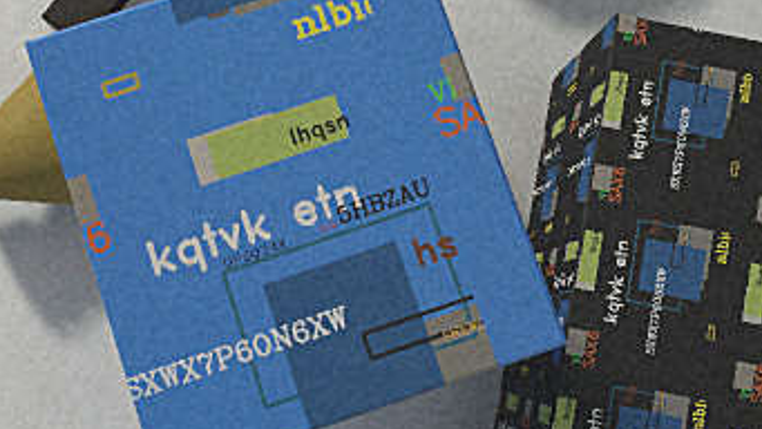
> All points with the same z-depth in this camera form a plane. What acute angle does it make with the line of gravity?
around 82°
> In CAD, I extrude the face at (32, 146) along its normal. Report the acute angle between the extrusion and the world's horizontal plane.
around 62°
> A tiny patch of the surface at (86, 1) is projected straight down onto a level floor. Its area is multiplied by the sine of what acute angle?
around 90°
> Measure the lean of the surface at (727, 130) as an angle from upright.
around 90°
